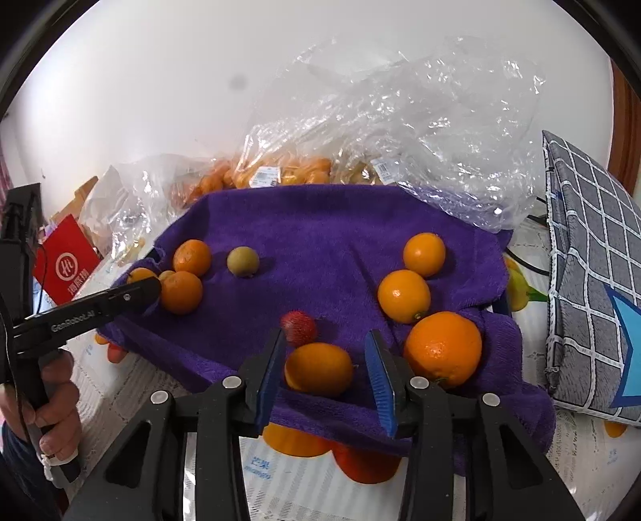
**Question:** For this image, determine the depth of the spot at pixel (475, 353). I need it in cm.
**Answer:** 9.9 centimeters

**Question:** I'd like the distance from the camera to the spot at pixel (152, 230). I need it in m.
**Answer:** 0.321 meters

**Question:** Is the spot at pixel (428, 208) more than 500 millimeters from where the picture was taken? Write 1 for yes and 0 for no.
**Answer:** 0

